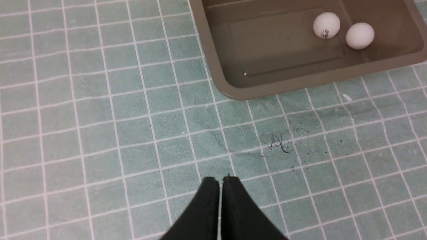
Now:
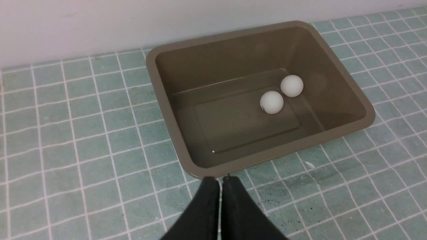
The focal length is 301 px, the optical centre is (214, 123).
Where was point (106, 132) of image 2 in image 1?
[135, 42]
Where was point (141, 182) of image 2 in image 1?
[170, 96]
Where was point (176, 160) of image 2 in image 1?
[206, 79]
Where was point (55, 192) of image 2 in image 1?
[83, 96]
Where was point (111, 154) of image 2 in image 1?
[140, 66]
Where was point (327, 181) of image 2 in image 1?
[362, 116]
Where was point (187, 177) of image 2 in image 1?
[217, 97]
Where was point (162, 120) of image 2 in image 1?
[194, 34]
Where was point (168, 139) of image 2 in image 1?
[199, 56]
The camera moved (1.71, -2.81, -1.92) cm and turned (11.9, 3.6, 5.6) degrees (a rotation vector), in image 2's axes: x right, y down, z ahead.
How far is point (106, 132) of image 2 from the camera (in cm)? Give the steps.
Same point in image 1: (135, 42)
Lens distortion: small
Corrected for the turn = (135, 42) rotated by (-11.9, -3.6, -5.6) degrees = (113, 114)
Disparity in y = 114 - 132 = -18 px
Pixels from centre = 114 - 123 = -9 px
Depth = (focal length * move down - pixels from centre * move ahead) / disparity = (301 * (-2.81) - (-9) * (-1.92)) / (-18) = (-845.81 - 17.28) / (-18) = -863.09 / (-18) = 47.9 cm
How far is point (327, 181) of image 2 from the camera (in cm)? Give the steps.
Same point in image 1: (362, 116)
Lens distortion: small
Corrected for the turn = (362, 116) rotated by (-11.9, -3.6, -5.6) degrees = (342, 165)
Disparity in y = 165 - 181 = -16 px
Pixels from centre = 165 - 123 = 42 px
Depth = (focal length * move down - pixels from centre * move ahead) / disparity = (301 * (-2.81) - 42 * (-1.92)) / (-16) = (-845.81 - (-80.64)) / (-16) = -765.17 / (-16) = 47.8 cm
